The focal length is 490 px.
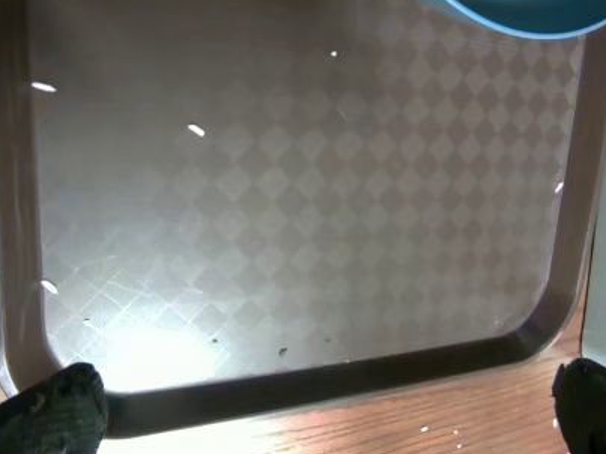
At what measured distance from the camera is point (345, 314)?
0.806 feet

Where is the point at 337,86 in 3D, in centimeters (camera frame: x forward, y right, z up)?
(21.6, 1.5, 6.3)

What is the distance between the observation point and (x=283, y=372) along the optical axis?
240 millimetres

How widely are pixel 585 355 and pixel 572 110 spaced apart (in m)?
0.17

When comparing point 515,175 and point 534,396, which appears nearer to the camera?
point 515,175

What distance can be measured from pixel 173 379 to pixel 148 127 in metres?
0.11

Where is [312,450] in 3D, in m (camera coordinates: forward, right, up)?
(0.261, 0.005, -0.118)

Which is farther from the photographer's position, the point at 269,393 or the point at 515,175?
the point at 515,175

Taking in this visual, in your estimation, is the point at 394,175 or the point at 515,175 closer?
the point at 394,175

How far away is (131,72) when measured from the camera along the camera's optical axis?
185 millimetres

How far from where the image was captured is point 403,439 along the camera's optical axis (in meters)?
0.28

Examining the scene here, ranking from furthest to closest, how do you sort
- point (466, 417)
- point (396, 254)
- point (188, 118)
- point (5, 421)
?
1. point (466, 417)
2. point (396, 254)
3. point (188, 118)
4. point (5, 421)

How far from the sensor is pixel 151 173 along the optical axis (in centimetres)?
19.6

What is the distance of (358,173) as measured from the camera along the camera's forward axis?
23.0cm

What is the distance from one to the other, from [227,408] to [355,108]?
0.487 feet

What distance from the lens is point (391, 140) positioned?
0.23m

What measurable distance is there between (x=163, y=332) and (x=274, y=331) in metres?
0.05

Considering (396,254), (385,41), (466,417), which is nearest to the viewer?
(385,41)

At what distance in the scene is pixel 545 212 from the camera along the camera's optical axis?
28.1cm

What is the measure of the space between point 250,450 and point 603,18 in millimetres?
259

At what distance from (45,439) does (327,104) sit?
169mm

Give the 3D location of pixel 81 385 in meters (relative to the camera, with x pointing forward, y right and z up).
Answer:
(0.093, -0.041, -0.029)

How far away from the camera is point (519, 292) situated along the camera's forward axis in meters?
0.29
